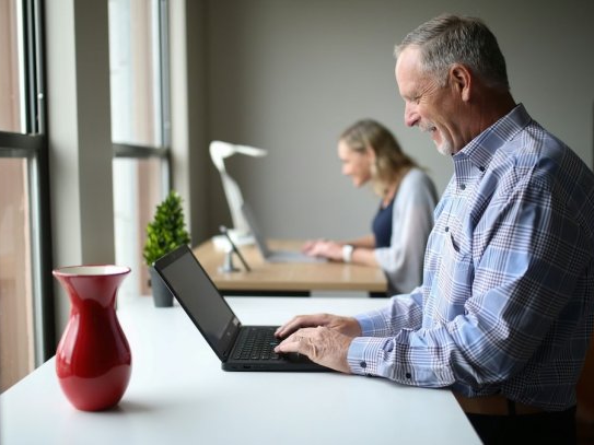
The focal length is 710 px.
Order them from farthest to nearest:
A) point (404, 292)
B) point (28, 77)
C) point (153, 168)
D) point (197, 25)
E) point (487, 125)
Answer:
point (197, 25)
point (153, 168)
point (404, 292)
point (28, 77)
point (487, 125)

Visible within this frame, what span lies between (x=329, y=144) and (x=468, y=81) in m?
3.14

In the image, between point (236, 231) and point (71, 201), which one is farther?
point (236, 231)

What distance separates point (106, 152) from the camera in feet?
7.51

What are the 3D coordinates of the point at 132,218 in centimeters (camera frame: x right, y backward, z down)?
(-71, -307, -2)

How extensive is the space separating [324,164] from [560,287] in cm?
338

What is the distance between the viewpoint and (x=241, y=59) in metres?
4.52

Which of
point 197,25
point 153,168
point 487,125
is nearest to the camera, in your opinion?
point 487,125

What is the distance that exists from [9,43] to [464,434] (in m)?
1.52

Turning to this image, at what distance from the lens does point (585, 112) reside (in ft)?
14.4

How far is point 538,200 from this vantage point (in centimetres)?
124

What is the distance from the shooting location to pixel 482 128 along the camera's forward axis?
4.76 feet

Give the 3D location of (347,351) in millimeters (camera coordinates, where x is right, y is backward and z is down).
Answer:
(97, -1370, 249)

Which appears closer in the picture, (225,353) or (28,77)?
(225,353)

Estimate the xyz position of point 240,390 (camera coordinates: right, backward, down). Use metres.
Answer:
(-0.11, -1.31, 0.31)

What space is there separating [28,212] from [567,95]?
3522 millimetres

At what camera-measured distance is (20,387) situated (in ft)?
4.30

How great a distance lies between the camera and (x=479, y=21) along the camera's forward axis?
146 cm

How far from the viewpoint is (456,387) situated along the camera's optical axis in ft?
4.45

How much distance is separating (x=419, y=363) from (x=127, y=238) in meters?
1.94

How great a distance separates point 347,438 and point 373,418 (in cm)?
10

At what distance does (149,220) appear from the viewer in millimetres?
3346
